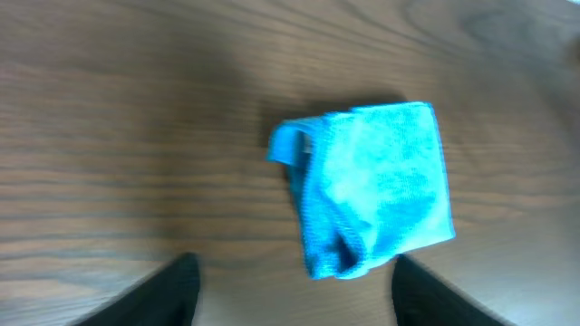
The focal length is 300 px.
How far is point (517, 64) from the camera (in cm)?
41.5
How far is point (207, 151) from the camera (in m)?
0.218
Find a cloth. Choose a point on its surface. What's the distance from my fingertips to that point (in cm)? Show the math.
Where the fingertips would meet: pixel (289, 267), depth ~ 9.5 cm
Cloth: pixel (361, 155), depth ~ 22.9 cm
Forward = object depth - fingertip depth = 22.9 - 9.5 = 13.4 cm
Right of the fingertips ~ 5.4 cm
Down from the fingertips ~ -4.0 cm
Straight-line distance = sqrt(forward**2 + right**2 + down**2) = sqrt(13.4**2 + 5.4**2 + (-4.0)**2) = 15.0 cm
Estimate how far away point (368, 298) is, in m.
0.250
